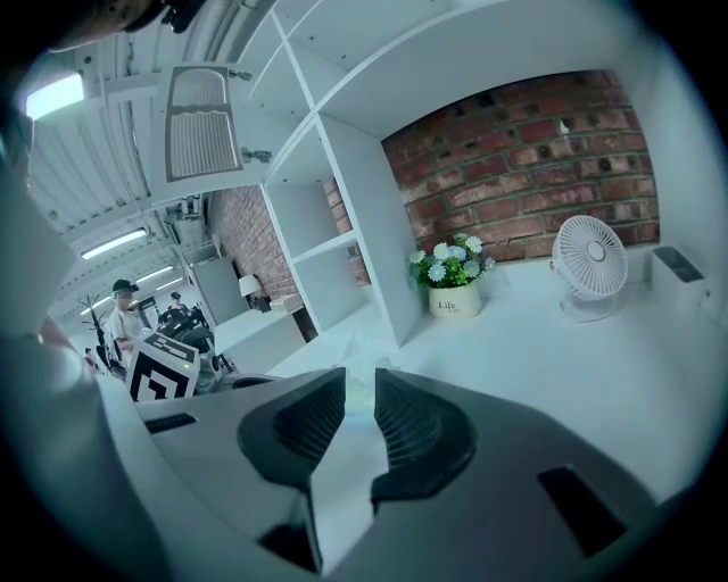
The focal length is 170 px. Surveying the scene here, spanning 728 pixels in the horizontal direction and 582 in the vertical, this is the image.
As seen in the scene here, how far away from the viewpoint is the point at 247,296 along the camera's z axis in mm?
2028

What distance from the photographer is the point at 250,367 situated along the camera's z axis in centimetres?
85.0

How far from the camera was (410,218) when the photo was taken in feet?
1.72

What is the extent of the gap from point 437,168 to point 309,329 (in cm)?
123.2

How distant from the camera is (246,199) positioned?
119.8 centimetres

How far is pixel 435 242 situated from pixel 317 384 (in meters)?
0.53

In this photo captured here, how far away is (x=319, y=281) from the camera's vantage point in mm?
534

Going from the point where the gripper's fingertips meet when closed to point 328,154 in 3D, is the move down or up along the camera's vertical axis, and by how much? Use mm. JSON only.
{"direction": "up", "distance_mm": 293}

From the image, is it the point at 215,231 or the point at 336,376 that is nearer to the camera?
the point at 336,376

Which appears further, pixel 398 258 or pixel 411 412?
pixel 398 258

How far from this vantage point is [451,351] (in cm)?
29.0

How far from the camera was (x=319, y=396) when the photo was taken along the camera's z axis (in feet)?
0.26

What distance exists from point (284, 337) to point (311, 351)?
0.68 meters

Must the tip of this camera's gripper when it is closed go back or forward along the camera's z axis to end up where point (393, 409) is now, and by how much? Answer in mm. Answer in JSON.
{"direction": "back", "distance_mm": 24}

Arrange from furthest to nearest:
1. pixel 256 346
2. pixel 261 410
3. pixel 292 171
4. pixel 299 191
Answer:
pixel 256 346
pixel 299 191
pixel 292 171
pixel 261 410

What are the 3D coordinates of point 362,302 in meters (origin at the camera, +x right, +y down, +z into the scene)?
(0.001, 0.063, 0.657)

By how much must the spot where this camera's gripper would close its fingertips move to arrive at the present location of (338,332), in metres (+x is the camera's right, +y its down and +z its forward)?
(-0.063, 0.083, 0.390)

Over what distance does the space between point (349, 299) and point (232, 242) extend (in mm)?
2062

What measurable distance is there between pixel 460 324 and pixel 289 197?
0.58 meters

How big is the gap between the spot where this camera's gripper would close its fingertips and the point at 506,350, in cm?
29.0

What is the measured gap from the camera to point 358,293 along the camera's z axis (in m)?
0.66

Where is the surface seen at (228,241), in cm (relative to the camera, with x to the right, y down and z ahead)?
(-181.7, -61.2, 195.9)

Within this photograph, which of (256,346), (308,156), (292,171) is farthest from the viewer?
(256,346)

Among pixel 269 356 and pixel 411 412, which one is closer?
pixel 411 412

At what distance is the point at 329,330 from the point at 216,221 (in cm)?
288.4

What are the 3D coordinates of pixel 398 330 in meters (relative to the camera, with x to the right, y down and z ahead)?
(0.077, 0.092, 0.352)

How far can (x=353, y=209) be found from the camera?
284 millimetres
